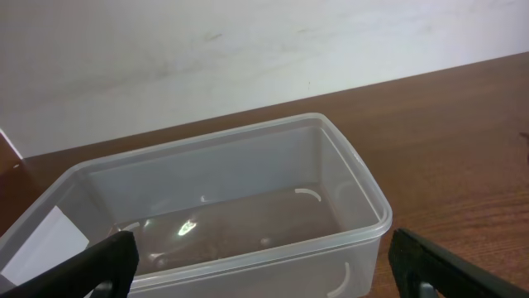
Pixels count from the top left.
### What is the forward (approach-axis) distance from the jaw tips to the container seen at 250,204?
21.9 cm.

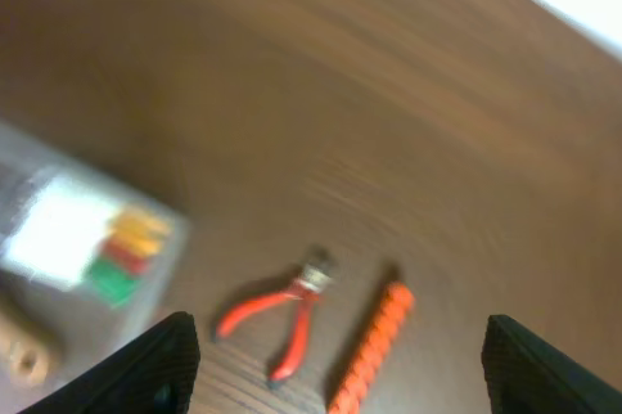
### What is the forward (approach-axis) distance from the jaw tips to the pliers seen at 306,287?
19.6 cm.

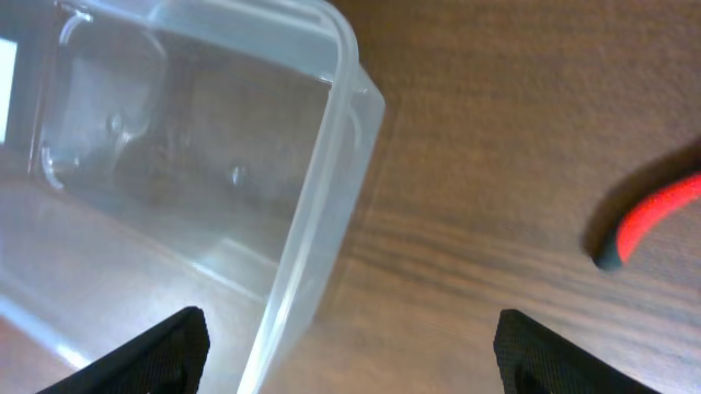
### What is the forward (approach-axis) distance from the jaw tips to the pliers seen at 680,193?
7.8 cm.

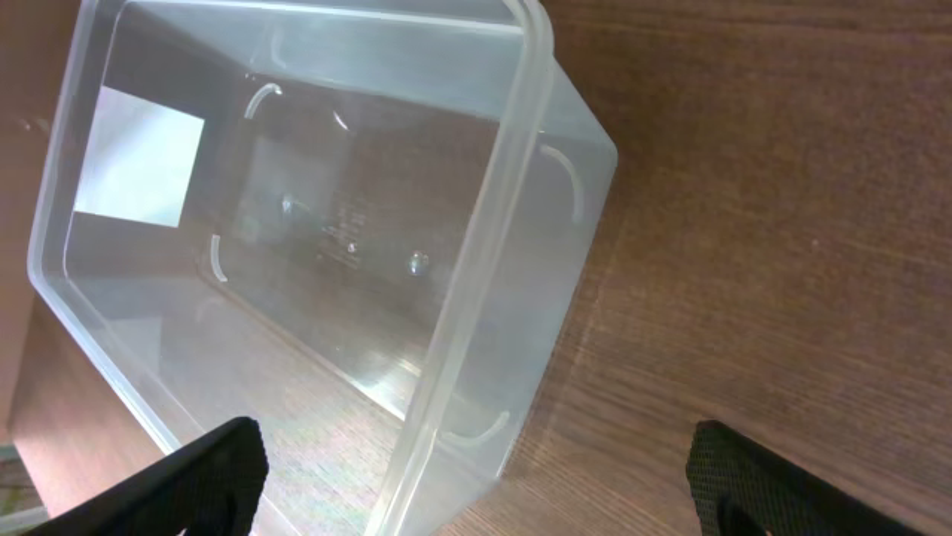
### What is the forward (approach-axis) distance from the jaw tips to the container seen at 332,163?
23.0 cm.

